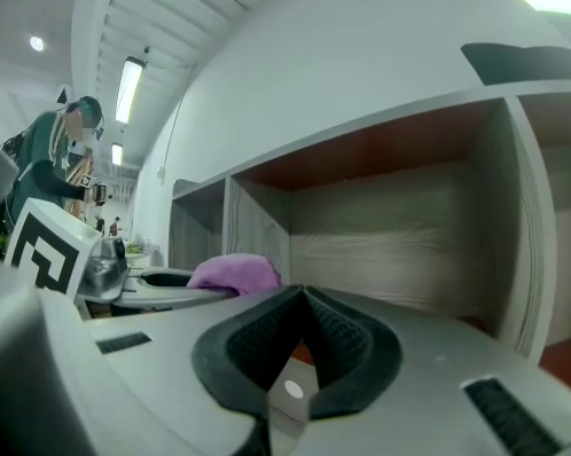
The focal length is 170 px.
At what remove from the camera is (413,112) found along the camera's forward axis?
8.7 centimetres

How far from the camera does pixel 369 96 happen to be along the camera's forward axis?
0.743 feet

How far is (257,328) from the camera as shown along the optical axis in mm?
74

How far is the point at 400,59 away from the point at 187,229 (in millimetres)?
648

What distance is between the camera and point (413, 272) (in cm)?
19.5

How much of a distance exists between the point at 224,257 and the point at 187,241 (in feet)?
1.207

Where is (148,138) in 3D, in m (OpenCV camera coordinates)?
(-2.659, -1.589, 2.555)

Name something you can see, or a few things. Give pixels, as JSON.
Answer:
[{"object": "person", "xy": [42, 180]}]

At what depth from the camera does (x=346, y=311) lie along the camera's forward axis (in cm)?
7.6

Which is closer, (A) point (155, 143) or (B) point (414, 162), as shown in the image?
(B) point (414, 162)

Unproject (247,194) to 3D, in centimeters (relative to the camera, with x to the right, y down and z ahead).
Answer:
(-5.9, -5.1, 25.7)

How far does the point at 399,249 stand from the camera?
208 millimetres

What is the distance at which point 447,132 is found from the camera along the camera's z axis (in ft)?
0.323

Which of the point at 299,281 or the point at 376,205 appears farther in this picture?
the point at 299,281

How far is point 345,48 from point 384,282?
0.480m

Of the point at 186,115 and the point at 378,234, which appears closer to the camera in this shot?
the point at 378,234

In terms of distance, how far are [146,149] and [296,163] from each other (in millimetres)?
4038

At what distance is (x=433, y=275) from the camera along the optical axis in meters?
0.176
